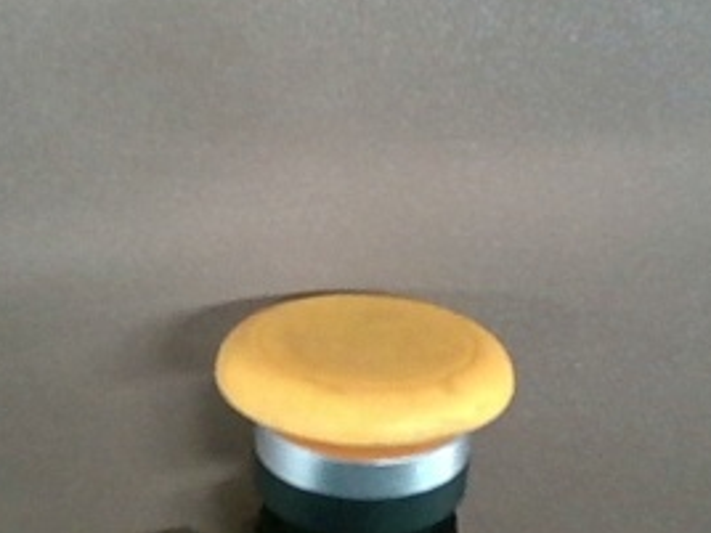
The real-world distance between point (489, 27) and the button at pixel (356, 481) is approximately 6.4 centimetres.
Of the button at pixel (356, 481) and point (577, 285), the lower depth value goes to the button at pixel (356, 481).
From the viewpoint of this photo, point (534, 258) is 15.3 centimetres away.
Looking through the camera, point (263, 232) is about 14.6 centimetres away.
